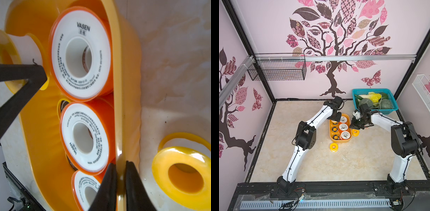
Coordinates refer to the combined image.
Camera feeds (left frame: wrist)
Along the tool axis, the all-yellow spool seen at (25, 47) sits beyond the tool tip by 2.6 in.
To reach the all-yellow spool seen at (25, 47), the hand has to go left.
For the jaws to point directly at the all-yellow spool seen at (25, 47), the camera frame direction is up.
